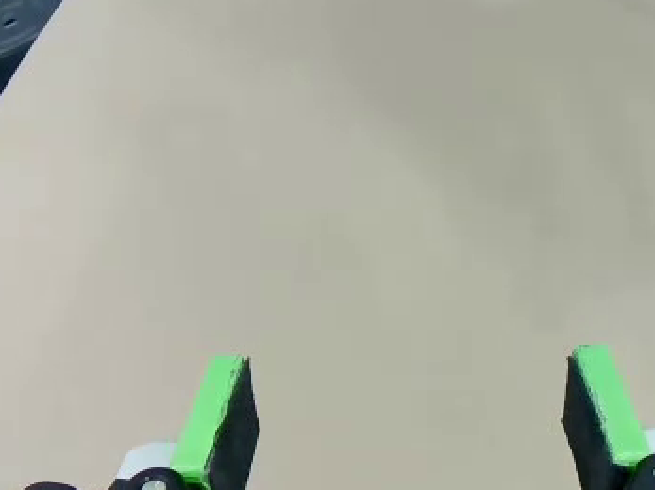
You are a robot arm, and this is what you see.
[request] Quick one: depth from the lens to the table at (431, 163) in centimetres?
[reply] About 41.5 centimeters.
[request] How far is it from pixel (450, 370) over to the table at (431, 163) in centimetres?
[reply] My estimate is 14.1 centimeters.
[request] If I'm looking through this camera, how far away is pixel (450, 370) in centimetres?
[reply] Its depth is about 33.0 centimeters.
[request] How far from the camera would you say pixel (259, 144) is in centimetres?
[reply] About 43.4 centimeters.
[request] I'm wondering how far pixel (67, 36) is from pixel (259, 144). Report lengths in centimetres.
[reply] Best guess: 22.8 centimeters.
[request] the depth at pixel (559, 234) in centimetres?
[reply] Roughly 37.5 centimeters.
